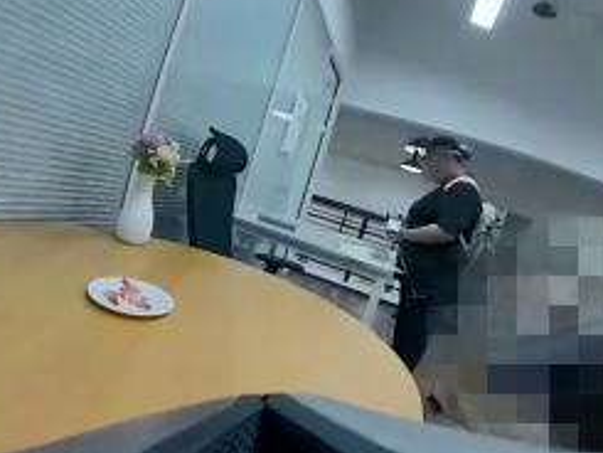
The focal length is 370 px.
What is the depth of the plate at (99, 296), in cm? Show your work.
Physical span ≈ 14.9 cm
Edges: (85, 290), (172, 305)
Apparent span = √((172 - 85)² + (305 - 290)²) = 88 px
Distance from the camera = focal length · physical span / apparent span = 370 · 14.9 / 88 = 62.6 cm
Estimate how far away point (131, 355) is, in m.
0.449
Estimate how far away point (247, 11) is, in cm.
161.2
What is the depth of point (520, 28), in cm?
280.3
